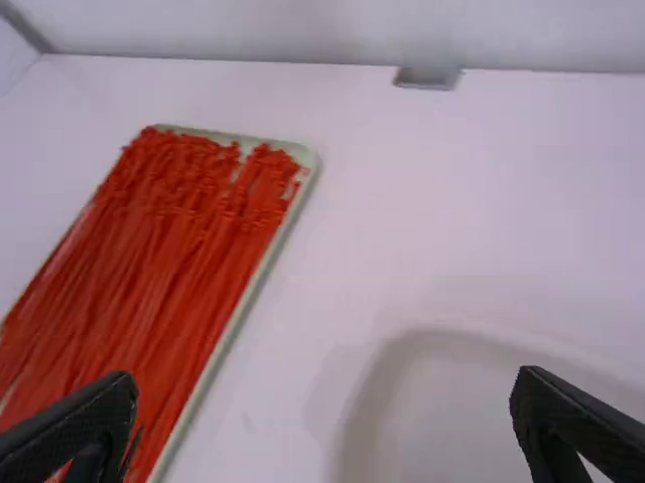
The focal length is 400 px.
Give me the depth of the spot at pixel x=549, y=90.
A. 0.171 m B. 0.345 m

B. 0.345 m

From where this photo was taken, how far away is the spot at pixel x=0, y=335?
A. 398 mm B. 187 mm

A. 398 mm

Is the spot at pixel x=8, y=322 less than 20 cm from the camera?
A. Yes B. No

B. No

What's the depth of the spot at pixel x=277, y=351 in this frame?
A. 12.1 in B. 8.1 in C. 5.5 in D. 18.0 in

A. 12.1 in

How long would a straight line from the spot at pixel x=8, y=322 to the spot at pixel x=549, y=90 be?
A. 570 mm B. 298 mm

A. 570 mm

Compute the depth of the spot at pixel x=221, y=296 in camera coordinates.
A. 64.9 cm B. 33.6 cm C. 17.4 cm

B. 33.6 cm

